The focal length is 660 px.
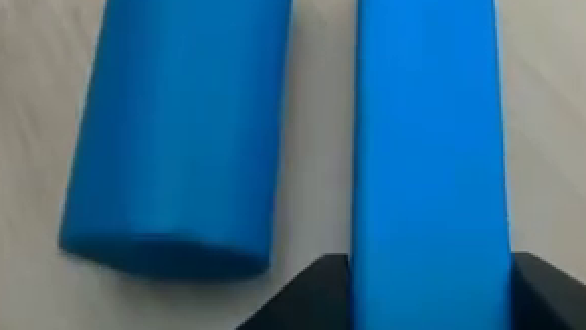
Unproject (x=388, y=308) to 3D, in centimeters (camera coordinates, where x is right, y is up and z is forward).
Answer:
(1.2, -1.8, 8.3)

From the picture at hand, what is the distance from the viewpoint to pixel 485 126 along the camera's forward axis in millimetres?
89

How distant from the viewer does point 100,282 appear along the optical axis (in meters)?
0.093

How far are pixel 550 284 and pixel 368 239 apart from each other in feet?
0.078

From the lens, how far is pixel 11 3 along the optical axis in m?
0.107

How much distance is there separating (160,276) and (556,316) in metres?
0.052

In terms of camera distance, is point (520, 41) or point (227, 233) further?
point (520, 41)

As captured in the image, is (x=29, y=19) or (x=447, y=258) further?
(x=29, y=19)

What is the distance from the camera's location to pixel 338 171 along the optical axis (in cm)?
9.8

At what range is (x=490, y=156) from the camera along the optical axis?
88mm

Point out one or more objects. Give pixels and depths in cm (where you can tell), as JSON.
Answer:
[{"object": "blue bar", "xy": [431, 148], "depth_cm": 8.9}, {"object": "blue cylinder", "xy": [180, 73]}]

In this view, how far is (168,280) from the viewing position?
9.2cm

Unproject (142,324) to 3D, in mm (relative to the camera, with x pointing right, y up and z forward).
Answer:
(-20, -22, 91)

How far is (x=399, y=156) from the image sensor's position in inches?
3.49

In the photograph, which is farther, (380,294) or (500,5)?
(500,5)

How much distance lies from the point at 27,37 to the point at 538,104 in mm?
79

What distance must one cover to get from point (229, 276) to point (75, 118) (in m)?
0.034

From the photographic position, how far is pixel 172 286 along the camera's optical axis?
9.3 cm
